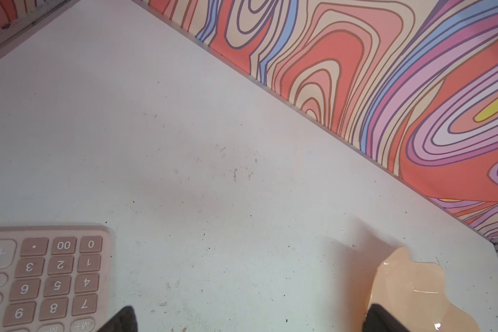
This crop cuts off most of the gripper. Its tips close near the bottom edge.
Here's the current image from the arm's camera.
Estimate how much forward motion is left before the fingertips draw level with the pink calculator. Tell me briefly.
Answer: Looks like 7.4 centimetres.
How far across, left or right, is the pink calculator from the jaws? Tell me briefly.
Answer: Approximately 18.7 centimetres to the left.
